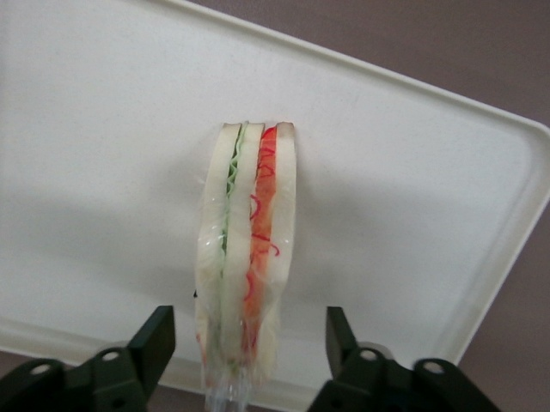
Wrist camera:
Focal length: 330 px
distance from fingertips to the pale tray at (412, 172) - 15 centimetres
Up or down in image to aim the fingers at the sandwich at (249, 240) - Up
